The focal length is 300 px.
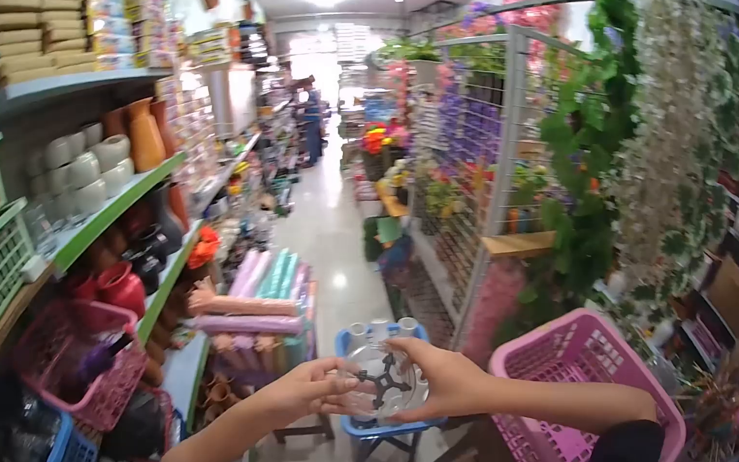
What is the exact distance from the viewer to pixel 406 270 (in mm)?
1915

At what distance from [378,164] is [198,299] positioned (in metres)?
1.837

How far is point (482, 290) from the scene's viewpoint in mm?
934

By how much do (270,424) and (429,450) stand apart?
150.1 centimetres

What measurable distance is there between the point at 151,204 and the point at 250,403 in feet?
3.127

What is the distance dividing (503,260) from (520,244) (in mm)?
118

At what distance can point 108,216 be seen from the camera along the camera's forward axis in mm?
582

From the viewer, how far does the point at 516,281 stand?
875mm

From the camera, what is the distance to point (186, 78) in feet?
4.046

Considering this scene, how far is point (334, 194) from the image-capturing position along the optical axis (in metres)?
4.233

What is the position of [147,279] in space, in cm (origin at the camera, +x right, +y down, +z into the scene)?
(-72.0, 16.1, 76.2)

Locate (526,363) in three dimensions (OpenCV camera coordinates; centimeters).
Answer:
(30.5, 25.0, 47.0)

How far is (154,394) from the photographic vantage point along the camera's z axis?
2.038ft

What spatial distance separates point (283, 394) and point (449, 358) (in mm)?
182

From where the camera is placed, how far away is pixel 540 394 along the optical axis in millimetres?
241

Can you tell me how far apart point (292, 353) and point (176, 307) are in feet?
3.026

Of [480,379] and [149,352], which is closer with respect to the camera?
[480,379]

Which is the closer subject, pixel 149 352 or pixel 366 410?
pixel 366 410

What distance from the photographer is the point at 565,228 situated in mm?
676

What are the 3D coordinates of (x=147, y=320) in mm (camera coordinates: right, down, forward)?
(-660, 274, 676)

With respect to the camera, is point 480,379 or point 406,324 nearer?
point 480,379
